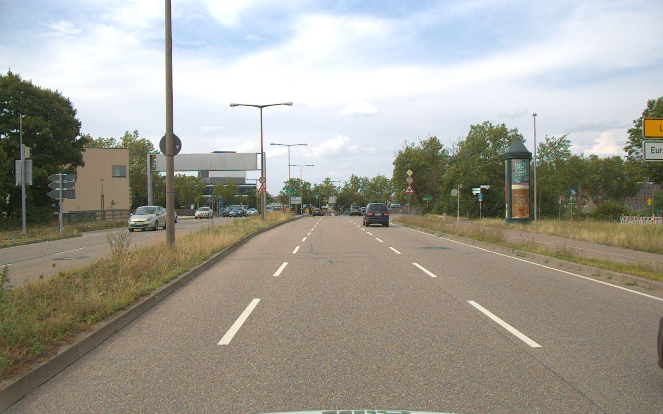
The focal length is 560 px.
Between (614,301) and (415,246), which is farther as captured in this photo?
(415,246)

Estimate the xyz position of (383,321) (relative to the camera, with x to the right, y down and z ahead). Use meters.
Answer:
(0.62, 1.49, 7.42)

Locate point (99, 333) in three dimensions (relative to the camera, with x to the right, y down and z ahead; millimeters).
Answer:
(-2598, 1357, 6096)

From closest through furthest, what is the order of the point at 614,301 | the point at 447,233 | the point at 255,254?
1. the point at 614,301
2. the point at 255,254
3. the point at 447,233

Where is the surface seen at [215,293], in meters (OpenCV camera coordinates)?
(-2.09, 1.48, 9.61)

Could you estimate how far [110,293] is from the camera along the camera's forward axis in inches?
322

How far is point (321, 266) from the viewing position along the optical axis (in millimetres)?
14097

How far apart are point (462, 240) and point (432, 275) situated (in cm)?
1347

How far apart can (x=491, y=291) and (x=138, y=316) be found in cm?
608

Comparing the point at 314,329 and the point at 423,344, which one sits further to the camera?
the point at 314,329

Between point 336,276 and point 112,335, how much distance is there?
6.21 m

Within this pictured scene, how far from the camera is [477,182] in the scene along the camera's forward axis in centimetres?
6342

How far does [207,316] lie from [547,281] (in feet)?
24.2

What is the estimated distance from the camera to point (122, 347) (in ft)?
19.4

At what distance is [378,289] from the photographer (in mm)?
10288

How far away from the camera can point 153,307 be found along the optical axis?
8.21 meters

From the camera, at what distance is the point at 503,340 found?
21.3 feet

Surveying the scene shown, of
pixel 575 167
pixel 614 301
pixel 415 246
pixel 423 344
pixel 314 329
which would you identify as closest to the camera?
pixel 423 344

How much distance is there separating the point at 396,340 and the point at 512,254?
12.5m

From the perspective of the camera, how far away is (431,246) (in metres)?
20.9

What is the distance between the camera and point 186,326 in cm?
699

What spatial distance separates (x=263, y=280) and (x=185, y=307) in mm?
3230

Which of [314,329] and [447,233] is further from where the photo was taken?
[447,233]
